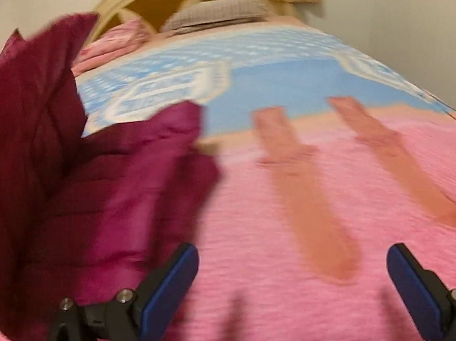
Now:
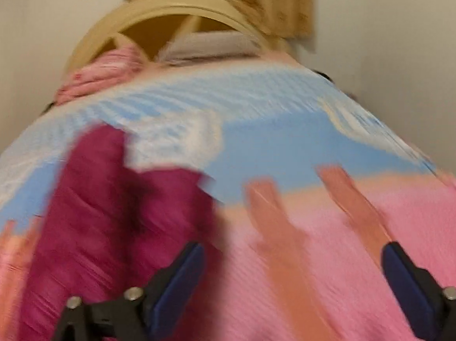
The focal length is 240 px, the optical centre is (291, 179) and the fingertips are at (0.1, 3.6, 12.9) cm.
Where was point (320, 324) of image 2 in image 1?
[333, 236]
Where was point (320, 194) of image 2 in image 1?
[331, 118]
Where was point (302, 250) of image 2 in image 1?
[312, 163]
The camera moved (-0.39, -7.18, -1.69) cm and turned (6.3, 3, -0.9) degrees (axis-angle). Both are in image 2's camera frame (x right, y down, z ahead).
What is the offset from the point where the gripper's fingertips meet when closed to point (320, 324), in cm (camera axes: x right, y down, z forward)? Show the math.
In image 1: (333, 236)
Lens distortion: too large to triangulate
Estimated depth ~ 20.1 cm
Right of the camera ~ 2.8 cm
Down from the camera ~ 14.1 cm
From the fingertips = (right, down, depth) - fingertips = (2.8, 14.1, 20.1) - (0.1, 3.6, 12.9) = (2.7, 10.5, 7.2) cm
Is that point where the fingertips would close? no
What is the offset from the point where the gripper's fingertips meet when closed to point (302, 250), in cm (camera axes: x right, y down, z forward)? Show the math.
In image 1: (312, 163)
Lens distortion: small
With the camera's turn undone = (312, 163) rotated by (-6.3, -3, 0.9) degrees = (299, 190)
Disparity in y = 190 - 250 = -60 px
Pixels from centre = 190 - 179 = 11 px
Depth = (focal length * move down - pixels from centre * move ahead) / disparity = (240 * (-7.18) - 11 * (-1.69)) / (-60) = (-1723.2 - (-18.59)) / (-60) = -1704.61 / (-60) = 28.4 cm
Right of the camera ~ 1.3 cm
Down from the camera ~ 8.7 cm
From the fingertips = (right, down, depth) - fingertips = (1.3, 8.7, 28.4) - (0.1, 3.6, 12.9) = (1.2, 5.1, 15.5) cm
Is that point where the fingertips would close? no
